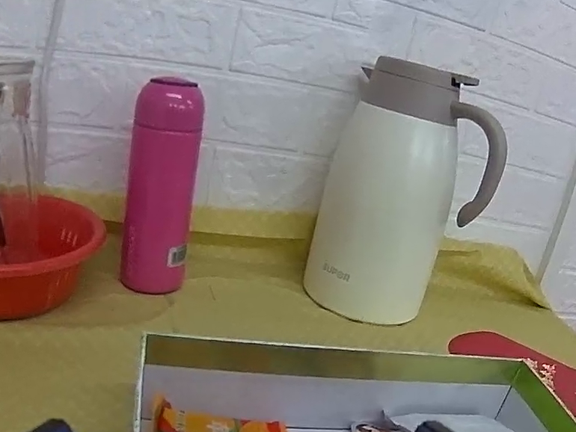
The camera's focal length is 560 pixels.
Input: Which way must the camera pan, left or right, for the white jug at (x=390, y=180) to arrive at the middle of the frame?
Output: right
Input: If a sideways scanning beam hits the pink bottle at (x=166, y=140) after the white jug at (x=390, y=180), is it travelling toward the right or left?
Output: left
